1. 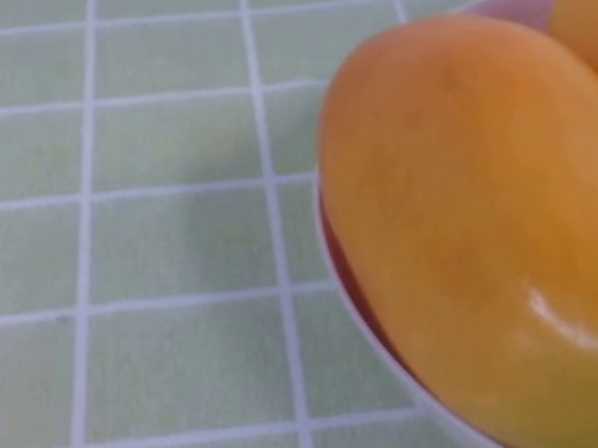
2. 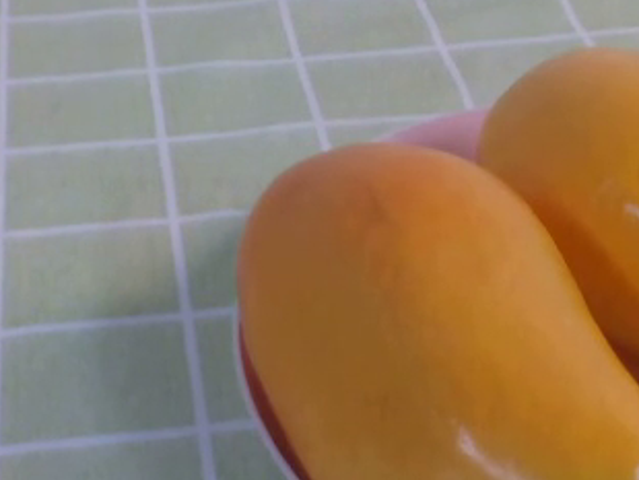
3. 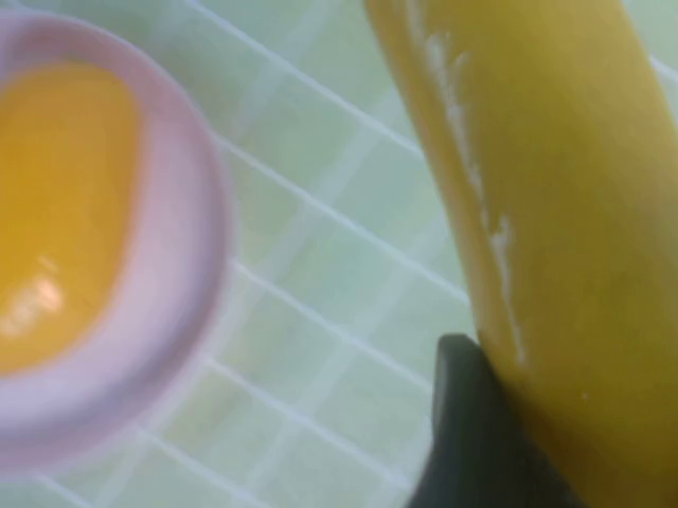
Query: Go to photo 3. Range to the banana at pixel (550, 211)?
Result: 3.6 inches
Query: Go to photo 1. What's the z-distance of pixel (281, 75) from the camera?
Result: 13.7 inches
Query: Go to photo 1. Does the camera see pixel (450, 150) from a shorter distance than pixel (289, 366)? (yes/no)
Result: yes
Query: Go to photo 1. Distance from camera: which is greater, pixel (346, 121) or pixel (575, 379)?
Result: pixel (346, 121)
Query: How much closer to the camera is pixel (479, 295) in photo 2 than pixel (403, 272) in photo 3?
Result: 2.6 inches
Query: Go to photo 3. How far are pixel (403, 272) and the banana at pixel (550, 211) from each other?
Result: 7.7 inches
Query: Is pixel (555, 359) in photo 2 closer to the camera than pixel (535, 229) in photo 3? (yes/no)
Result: no
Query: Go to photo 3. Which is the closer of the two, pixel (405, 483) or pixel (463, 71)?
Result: pixel (463, 71)
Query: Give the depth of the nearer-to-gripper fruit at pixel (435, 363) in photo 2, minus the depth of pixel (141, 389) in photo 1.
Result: -2.2 inches
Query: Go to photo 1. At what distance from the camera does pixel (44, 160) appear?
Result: 12.7 inches
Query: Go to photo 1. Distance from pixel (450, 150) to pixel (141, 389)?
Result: 3.6 inches
